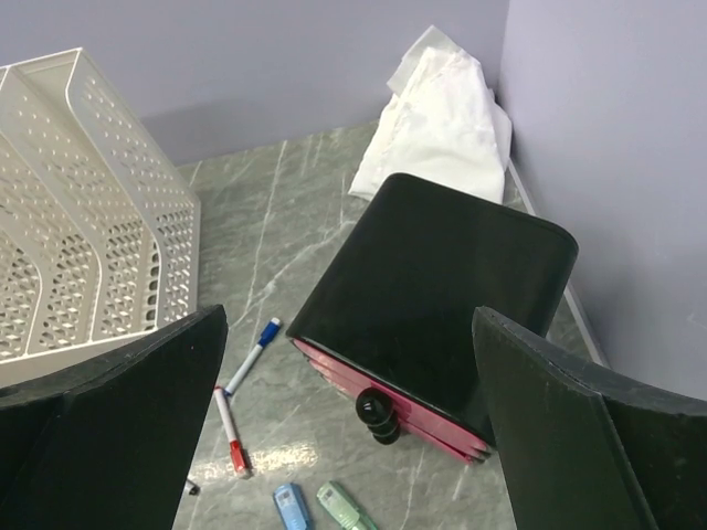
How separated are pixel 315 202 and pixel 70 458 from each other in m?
0.600

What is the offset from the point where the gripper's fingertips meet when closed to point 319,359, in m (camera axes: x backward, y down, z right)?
(-0.228, 0.065, -0.031)

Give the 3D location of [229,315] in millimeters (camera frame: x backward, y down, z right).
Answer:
(-586, 71, -179)

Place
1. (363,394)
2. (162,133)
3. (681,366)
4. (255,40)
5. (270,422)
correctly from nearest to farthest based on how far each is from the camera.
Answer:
1. (363,394)
2. (681,366)
3. (270,422)
4. (255,40)
5. (162,133)

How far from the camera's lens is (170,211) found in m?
0.591

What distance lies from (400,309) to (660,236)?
237 millimetres

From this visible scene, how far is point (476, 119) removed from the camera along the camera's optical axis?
2.009 ft

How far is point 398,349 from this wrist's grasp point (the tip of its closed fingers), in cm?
20.2

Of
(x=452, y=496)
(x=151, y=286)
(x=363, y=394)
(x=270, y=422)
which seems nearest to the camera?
(x=363, y=394)

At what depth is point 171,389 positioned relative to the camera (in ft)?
0.359

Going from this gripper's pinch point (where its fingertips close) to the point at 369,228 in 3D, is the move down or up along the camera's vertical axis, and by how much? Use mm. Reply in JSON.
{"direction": "up", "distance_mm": 51}

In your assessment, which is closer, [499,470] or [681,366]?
[681,366]

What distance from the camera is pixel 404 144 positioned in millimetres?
615

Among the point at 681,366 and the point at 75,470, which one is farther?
the point at 681,366

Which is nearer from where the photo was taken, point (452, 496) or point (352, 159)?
point (452, 496)

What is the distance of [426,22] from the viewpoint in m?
0.601

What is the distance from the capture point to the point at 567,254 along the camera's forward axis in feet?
1.234

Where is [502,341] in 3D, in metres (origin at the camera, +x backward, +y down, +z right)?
(-0.118, 0.021, 0.038)

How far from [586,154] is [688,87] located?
161 millimetres

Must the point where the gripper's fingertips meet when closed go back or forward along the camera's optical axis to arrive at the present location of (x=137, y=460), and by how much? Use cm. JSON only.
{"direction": "back", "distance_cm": 5.6}

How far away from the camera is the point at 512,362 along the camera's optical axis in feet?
0.359

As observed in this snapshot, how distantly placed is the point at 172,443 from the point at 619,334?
491mm

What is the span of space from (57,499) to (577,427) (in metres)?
0.089

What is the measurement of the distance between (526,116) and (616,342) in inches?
12.99

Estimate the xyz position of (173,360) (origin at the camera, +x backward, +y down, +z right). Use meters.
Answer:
(-0.111, 0.025, -0.048)

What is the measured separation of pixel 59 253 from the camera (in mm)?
678

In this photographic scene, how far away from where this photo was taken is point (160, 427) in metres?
0.104
